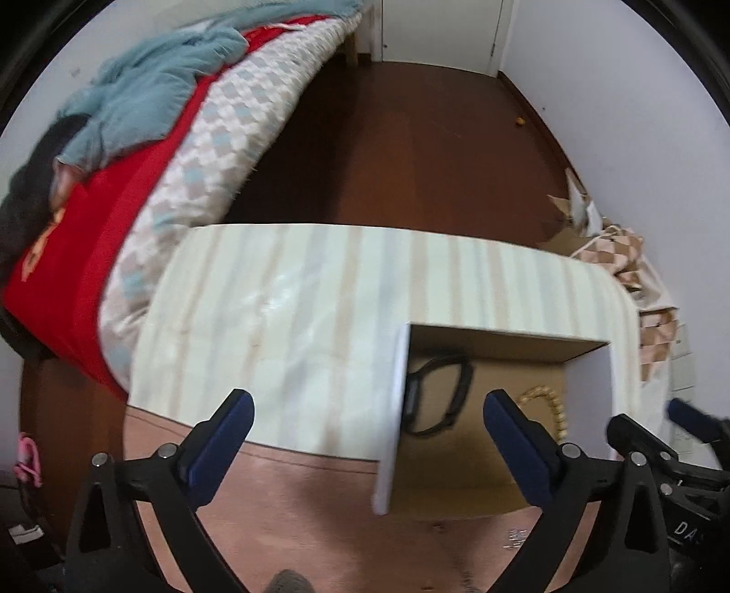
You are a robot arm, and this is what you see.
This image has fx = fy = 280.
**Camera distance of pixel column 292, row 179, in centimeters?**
I'd estimate 91.5 cm.

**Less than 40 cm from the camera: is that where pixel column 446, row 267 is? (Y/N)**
Y

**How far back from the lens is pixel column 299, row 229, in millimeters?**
It's about 285 mm away.

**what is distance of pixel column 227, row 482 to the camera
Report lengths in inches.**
I'd say 7.5 in.

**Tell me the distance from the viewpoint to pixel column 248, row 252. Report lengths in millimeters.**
I'd estimate 276 mm.

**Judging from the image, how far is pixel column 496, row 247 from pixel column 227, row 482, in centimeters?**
About 35.4 cm apart.

